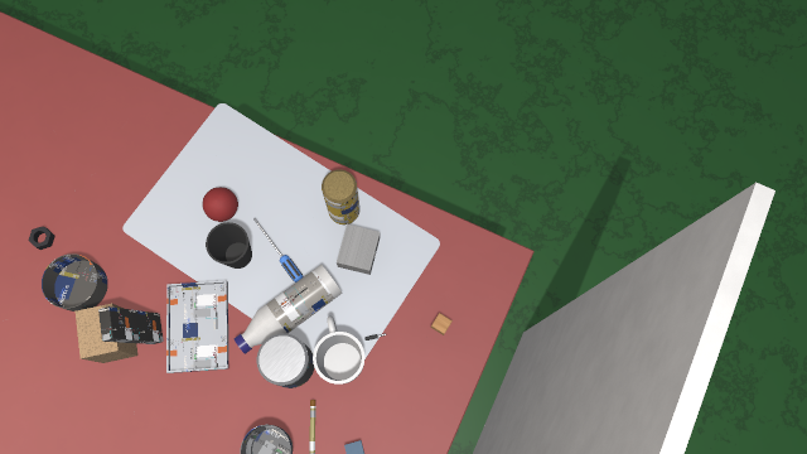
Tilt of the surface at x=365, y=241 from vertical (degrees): 90
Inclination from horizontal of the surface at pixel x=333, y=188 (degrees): 1
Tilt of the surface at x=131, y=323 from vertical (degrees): 16
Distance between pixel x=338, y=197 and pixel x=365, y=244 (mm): 115
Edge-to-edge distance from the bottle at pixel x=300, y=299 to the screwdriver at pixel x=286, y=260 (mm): 7
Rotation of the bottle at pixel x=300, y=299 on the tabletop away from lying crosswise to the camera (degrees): 37
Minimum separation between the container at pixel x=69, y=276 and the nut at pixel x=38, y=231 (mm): 43
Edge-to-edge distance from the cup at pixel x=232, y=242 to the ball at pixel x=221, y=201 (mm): 28
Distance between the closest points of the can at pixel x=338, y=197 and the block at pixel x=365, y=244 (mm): 7
